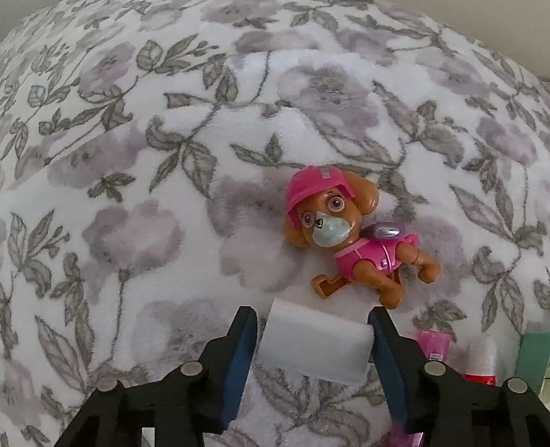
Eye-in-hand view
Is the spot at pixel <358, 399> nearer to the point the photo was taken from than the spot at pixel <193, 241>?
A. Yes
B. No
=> A.
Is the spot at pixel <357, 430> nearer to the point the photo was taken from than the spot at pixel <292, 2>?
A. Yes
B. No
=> A.
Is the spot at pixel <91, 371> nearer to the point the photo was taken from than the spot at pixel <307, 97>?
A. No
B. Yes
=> B.
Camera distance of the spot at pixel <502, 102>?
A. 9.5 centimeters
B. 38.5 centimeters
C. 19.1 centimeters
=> C.
